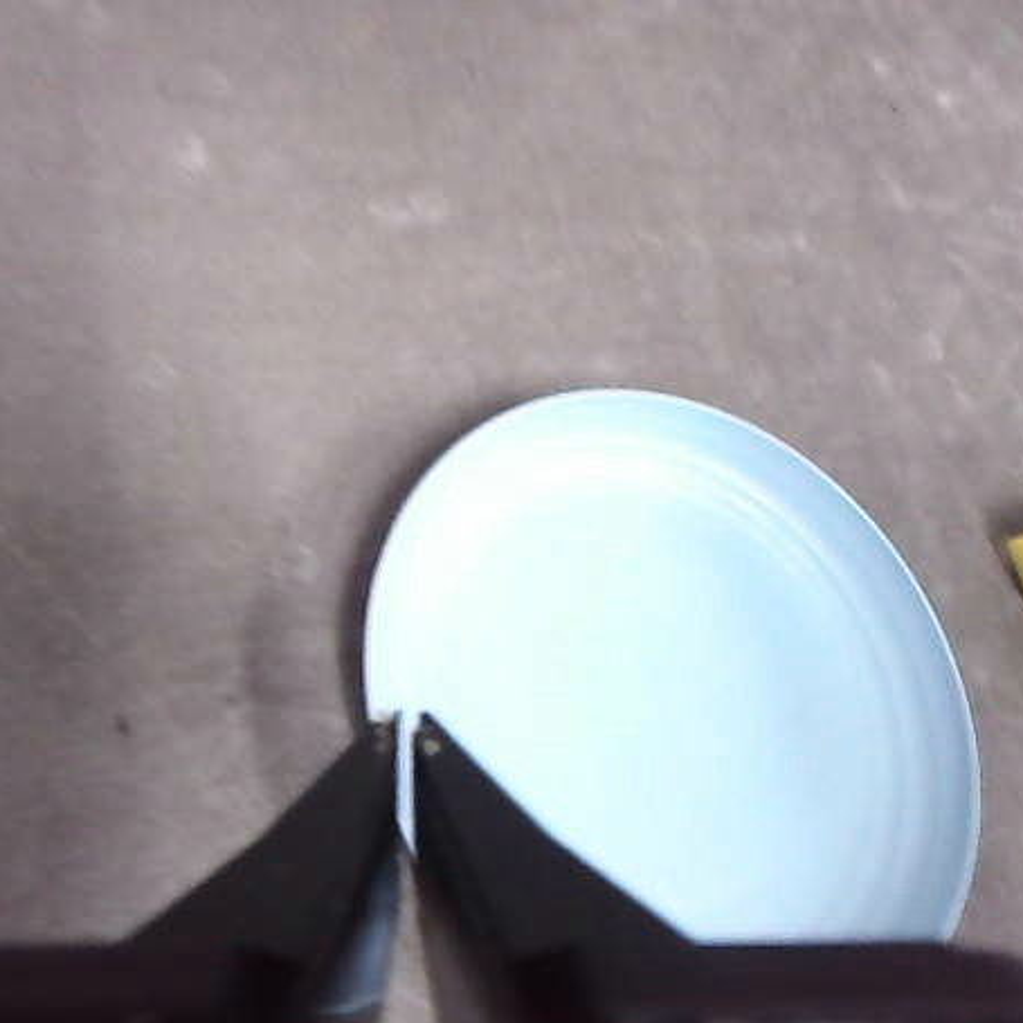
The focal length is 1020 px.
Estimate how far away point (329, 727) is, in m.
0.288
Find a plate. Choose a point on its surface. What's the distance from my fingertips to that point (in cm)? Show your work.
Where the fingertips would meet: pixel (414, 787), depth ≈ 12.3 cm
Plate: pixel (650, 617), depth ≈ 33.1 cm
Forward = object depth - fingertip depth = 33.1 - 12.3 = 20.8 cm
Right of the fingertips ≈ 7.8 cm
Down from the fingertips ≈ -0.5 cm
Distance = sqrt(forward^2 + right^2 + down^2) = sqrt(20.8^2 + 7.8^2 + (-0.5)^2) = 22.2 cm
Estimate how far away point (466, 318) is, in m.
0.363
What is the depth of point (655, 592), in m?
0.335
